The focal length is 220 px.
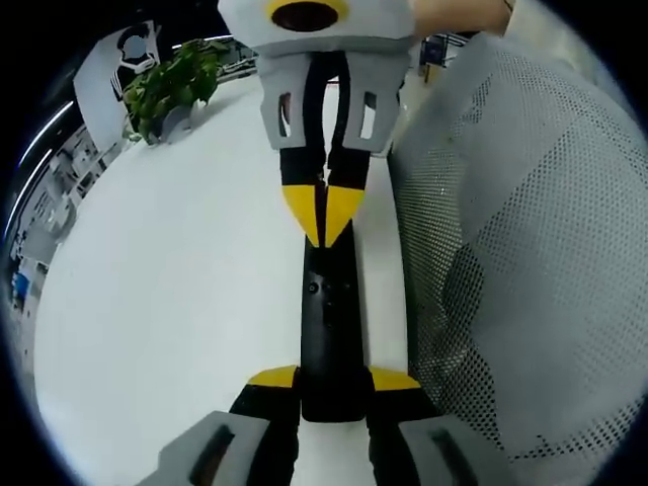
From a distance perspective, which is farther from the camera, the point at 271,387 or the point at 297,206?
the point at 297,206

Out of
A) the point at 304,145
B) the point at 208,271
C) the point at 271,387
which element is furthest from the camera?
the point at 208,271

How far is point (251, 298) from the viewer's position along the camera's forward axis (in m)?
0.150

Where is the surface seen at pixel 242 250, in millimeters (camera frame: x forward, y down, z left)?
(172, -9, 80)

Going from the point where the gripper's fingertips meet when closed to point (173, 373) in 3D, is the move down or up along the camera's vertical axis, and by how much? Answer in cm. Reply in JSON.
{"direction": "down", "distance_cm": 3.8}

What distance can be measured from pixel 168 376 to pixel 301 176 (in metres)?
0.181

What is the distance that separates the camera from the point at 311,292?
0.136 m

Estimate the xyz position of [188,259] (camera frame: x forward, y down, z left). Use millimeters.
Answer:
(170, -1, 140)

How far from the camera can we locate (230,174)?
23.6cm

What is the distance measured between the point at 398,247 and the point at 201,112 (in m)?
0.739

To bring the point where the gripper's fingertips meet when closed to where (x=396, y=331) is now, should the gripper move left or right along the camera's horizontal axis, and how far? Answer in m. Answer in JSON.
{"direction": "right", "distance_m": 0.043}

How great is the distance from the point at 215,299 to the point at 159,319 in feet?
0.219

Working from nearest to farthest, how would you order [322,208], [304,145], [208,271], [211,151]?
1. [304,145]
2. [322,208]
3. [208,271]
4. [211,151]

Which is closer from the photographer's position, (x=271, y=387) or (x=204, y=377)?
(x=271, y=387)

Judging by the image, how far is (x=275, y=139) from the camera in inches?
3.93

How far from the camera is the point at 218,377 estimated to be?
0.118 metres

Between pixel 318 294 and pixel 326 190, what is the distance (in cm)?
6.4

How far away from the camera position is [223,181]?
0.229 meters

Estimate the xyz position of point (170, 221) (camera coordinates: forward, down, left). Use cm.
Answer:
(20.0, -4.8, 20.0)

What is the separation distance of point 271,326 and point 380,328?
74 millimetres

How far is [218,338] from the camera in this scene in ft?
0.436

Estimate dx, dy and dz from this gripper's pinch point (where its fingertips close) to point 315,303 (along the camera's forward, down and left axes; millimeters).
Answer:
(9, -24, 10)

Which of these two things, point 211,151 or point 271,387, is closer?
point 271,387

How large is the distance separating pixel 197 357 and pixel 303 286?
101 mm

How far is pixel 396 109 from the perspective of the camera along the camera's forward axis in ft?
0.281

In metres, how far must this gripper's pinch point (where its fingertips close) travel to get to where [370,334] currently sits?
0.027

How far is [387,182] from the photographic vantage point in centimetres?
20.9
